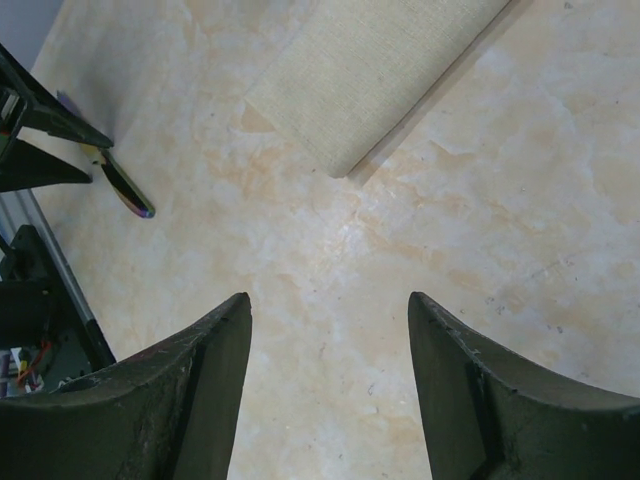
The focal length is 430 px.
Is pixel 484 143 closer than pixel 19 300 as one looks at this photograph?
Yes

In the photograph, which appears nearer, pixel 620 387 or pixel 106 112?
pixel 620 387

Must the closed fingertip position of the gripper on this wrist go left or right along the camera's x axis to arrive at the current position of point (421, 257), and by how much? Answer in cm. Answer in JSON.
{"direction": "right", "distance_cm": 5.3}

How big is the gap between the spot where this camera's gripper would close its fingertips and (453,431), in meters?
0.065

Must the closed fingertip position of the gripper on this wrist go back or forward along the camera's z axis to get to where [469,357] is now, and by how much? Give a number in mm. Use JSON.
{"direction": "back", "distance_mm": 60}

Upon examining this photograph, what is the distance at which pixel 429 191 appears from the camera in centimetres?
24.0

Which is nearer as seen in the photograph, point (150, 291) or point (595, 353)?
point (595, 353)

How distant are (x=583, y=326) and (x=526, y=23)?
0.512 ft

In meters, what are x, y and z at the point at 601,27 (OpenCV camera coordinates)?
(0.136, -0.103, 0.200)

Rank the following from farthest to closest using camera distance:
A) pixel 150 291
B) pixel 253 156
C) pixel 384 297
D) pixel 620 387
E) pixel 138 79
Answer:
pixel 138 79
pixel 150 291
pixel 253 156
pixel 384 297
pixel 620 387

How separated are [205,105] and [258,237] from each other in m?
0.122

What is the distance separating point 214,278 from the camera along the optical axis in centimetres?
32.4

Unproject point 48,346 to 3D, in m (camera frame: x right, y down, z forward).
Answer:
(-0.254, 0.100, 0.413)

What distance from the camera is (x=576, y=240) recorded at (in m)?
0.199

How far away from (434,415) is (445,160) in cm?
16.1

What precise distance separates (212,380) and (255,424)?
21.3 centimetres

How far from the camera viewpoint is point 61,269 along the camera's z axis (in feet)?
1.433

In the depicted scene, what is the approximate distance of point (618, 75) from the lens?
19.4cm

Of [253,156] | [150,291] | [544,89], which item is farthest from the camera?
[150,291]

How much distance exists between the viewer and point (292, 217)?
290mm

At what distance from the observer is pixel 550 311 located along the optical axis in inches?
7.96

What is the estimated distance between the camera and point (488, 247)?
0.220m

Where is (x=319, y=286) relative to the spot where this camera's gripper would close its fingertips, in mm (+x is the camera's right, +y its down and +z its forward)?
(-4, 8, 126)

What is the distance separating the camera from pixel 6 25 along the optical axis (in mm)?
517

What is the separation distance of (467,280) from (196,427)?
0.560 ft

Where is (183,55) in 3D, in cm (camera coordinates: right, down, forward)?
(-11.3, -15.4, 36.5)

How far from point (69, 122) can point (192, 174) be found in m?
0.117
